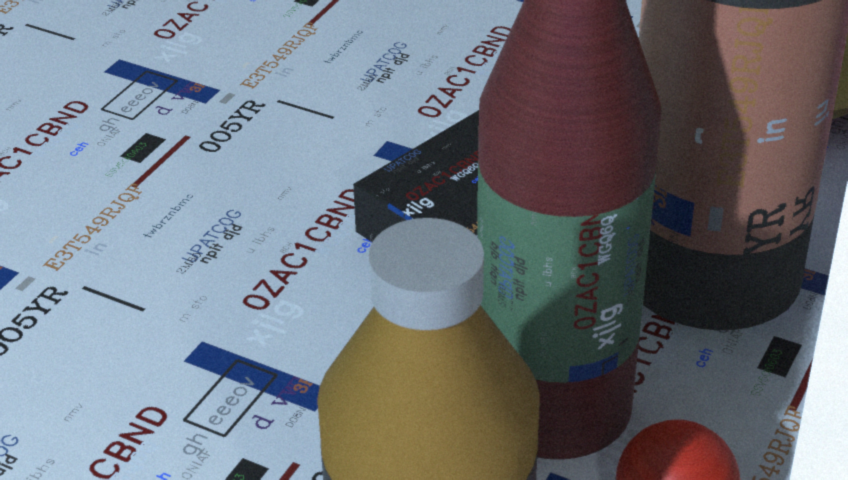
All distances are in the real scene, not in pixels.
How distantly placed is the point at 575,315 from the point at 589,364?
2.5cm

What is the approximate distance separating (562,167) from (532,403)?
0.312 ft

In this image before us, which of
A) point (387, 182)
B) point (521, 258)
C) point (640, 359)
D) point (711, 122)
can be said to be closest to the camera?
point (521, 258)

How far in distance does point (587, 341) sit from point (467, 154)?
0.159 metres

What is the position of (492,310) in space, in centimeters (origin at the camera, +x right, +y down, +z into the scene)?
(2.4, 2.5, 56.7)

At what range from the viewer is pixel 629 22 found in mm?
505

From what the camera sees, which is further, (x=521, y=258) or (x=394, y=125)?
(x=394, y=125)

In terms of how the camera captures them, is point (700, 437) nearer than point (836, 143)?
Yes

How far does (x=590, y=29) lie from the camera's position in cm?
49.4

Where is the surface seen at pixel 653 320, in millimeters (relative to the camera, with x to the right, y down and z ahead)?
(93, 33, 654)

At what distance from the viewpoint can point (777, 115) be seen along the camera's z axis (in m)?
0.583

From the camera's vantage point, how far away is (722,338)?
645 millimetres

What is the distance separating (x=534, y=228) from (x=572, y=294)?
0.030m

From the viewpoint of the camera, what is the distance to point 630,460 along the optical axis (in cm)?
54.9

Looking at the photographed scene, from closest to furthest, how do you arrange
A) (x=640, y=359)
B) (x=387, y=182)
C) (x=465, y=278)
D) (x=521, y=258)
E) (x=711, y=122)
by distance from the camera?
(x=465, y=278) → (x=521, y=258) → (x=711, y=122) → (x=640, y=359) → (x=387, y=182)

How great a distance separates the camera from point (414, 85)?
0.787 metres

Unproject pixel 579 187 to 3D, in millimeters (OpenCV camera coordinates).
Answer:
(50, -17, 515)

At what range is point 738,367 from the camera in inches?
24.89

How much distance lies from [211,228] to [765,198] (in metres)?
0.242

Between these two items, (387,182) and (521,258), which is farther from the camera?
(387,182)

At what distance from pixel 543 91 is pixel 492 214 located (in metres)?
0.055

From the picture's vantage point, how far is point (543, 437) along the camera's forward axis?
58.9 centimetres

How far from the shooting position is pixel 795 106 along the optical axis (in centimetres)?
58.3
